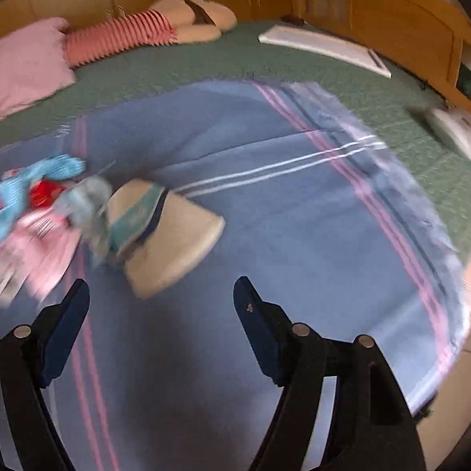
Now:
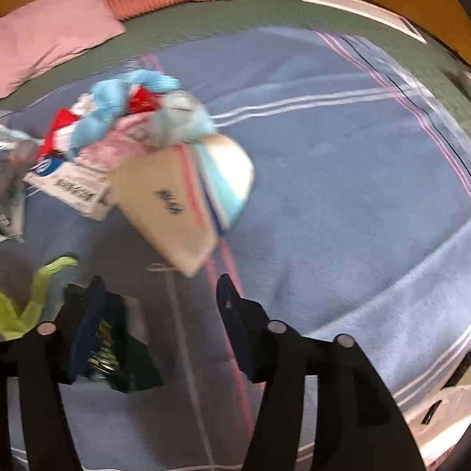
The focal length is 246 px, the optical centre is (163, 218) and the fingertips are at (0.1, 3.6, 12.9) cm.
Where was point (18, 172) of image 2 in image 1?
out of view
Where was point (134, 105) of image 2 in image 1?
[36, 201]
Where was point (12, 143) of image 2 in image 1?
out of view
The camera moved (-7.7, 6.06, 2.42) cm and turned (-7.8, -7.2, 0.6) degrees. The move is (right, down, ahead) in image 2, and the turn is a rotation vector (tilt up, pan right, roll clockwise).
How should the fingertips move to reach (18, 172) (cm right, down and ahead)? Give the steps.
Match in image 1: out of view, so can't triangulate
Depth by eye ≈ 25.7 cm
Right of the camera ≈ -17.5 cm
Down from the camera ≈ -5.6 cm
From the fingertips = (right, down, depth) − fingertips = (-17.5, -5.6, 25.7) − (0.1, 3.6, 12.9) = (-17.6, -9.2, 12.8) cm
Between the fingers? no
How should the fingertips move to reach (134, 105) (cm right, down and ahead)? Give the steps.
Match in image 1: (36, 201)
Lens distortion: too large to triangulate
Depth by eye ≈ 21.7 cm
Right of the camera ≈ -2.8 cm
Down from the camera ≈ -10.8 cm
From the fingertips = (right, down, depth) − fingertips = (-2.8, -10.8, 21.7) − (0.1, 3.6, 12.9) = (-2.9, -14.4, 8.8) cm
Between the fingers? no
